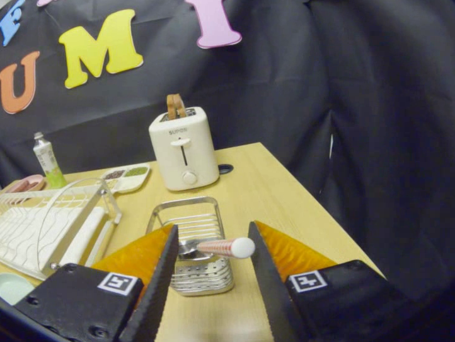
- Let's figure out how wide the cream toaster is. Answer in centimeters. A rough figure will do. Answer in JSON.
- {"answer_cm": 12}
